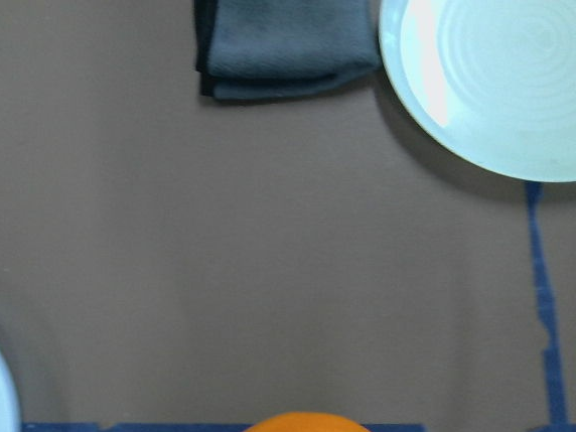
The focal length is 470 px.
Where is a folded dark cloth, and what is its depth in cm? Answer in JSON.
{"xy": [285, 46], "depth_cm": 28.4}
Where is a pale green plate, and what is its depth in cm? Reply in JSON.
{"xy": [512, 87], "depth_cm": 28.1}
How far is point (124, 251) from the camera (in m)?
0.298
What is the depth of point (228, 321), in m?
0.286
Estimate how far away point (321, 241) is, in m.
0.286
